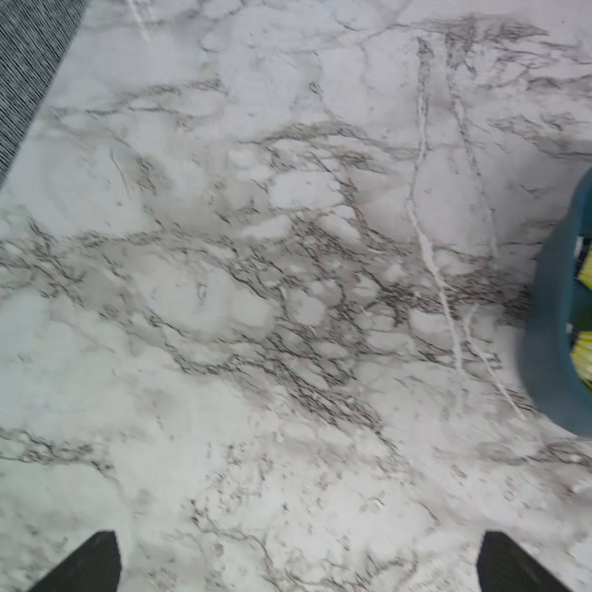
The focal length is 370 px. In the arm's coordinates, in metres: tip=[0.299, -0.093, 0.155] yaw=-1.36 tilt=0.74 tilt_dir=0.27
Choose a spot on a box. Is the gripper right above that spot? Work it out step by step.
Box: pixel (554, 356)
Going straight down, the gripper lands at: (303, 489)
Offset right in the picture: about 0.129 m
Offset up in the picture: about 0.066 m
Picture right, in the arm's axes = (cos(yaw), sin(yaw)) = (cos(-1.36), sin(-1.36)) = (0.209, -0.978)
Picture up, in the arm's axes = (-sin(yaw), cos(yaw)) = (0.978, 0.209)
Move = offset right * picture right + offset up * picture up = 0.129 * (0.209, -0.978) + 0.066 * (0.978, 0.209) = (0.092, -0.112) m
New position = tip + move = (0.299, -0.093) + (0.092, -0.112) = (0.391, -0.205) m
Length of the move = sqrt(0.092^2 + (-0.112)^2) = 0.145 m
Lined up (within 0.02 m)? 0.145 >= 0.02, so no
